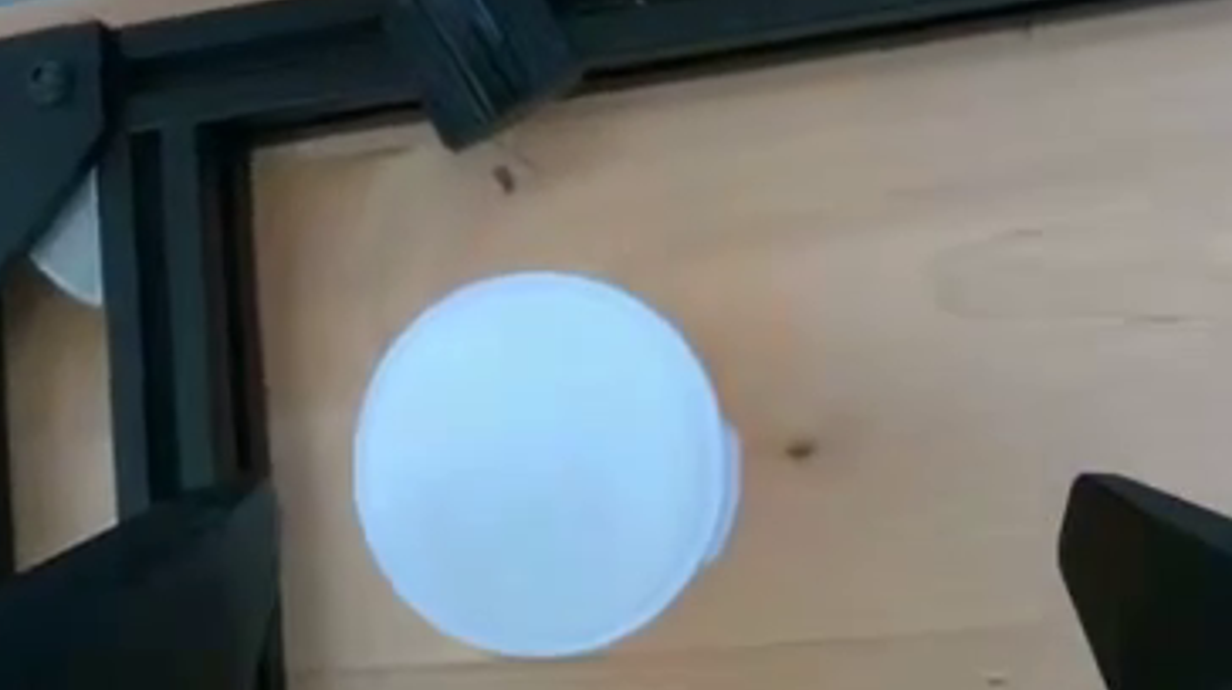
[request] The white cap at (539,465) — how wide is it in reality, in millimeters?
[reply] 45 millimeters
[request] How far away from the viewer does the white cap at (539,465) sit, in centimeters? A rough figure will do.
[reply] 13 centimeters
